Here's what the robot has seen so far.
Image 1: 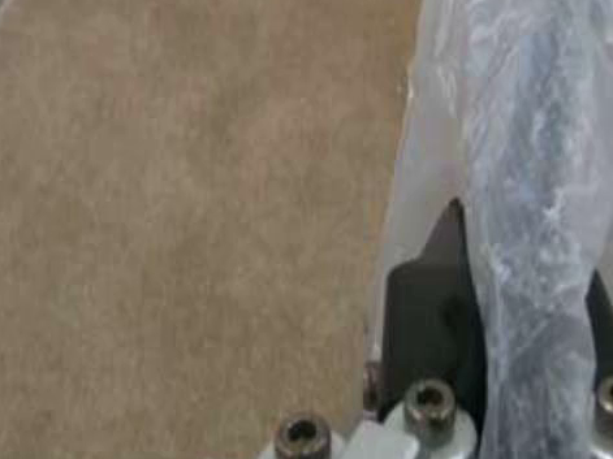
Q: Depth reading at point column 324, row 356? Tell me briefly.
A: Roughly 23.9in.
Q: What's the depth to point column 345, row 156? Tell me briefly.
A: Looks like 30.6in.
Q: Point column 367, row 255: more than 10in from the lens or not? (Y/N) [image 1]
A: Y
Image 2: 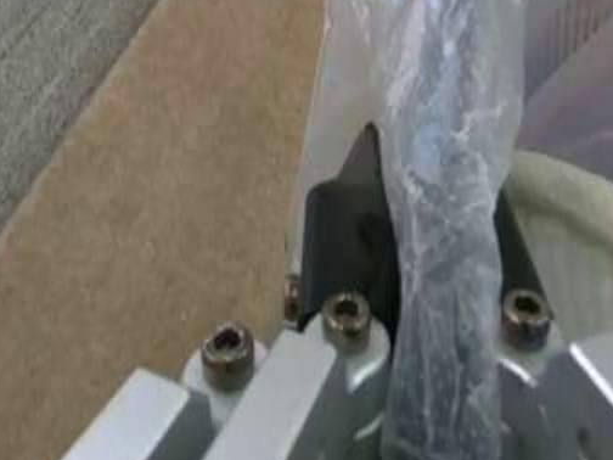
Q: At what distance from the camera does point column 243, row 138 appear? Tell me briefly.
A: Maybe 24.0in.
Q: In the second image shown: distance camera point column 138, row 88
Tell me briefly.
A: 24.3in from the camera.
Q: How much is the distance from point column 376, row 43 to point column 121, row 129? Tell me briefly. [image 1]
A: It's about 14.7in.
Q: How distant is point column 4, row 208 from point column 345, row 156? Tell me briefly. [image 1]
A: About 13.9in, straight-line.
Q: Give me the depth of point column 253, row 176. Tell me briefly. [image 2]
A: The depth is 23.2in.
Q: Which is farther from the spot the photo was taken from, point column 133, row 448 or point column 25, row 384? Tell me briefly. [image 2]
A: That would be point column 25, row 384.
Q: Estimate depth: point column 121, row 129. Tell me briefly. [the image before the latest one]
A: Approximately 29.4in.
